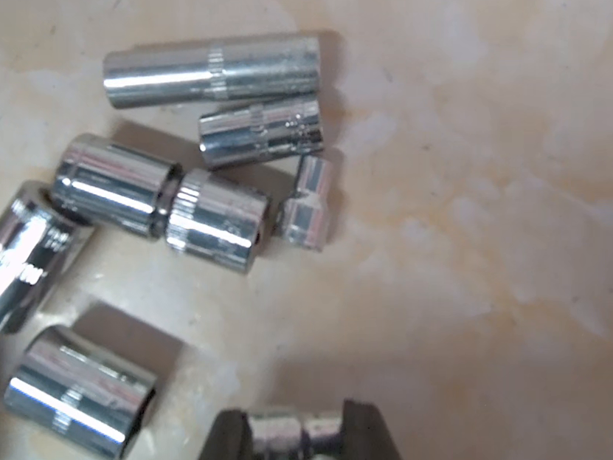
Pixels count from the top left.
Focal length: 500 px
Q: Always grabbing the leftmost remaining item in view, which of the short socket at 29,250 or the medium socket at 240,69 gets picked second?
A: the medium socket
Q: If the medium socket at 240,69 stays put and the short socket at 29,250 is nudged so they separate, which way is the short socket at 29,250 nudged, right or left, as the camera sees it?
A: left
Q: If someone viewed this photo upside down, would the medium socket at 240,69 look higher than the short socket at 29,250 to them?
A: no
